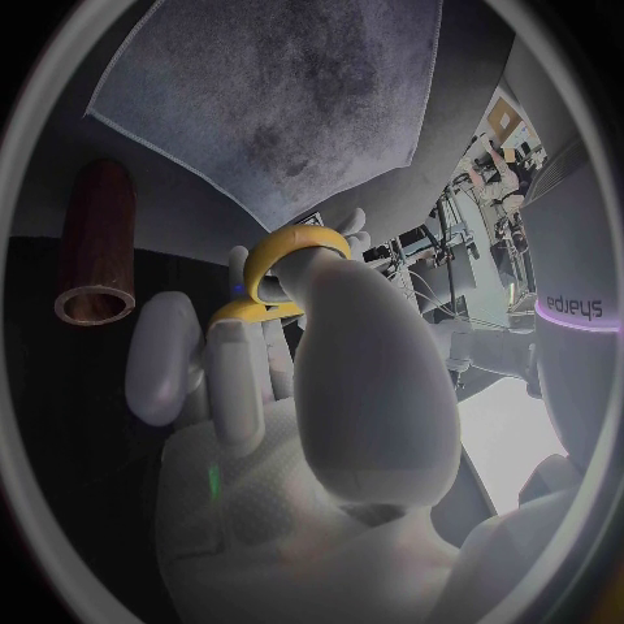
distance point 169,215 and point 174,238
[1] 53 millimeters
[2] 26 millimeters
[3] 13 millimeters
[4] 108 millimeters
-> [1]
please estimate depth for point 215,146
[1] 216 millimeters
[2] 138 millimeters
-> [2]
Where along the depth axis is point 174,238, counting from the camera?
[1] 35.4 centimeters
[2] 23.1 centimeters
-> [2]
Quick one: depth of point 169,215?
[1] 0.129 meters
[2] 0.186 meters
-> [2]
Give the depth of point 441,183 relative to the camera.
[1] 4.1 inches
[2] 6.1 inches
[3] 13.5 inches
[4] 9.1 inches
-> [3]
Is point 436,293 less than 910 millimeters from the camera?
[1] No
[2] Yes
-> [1]
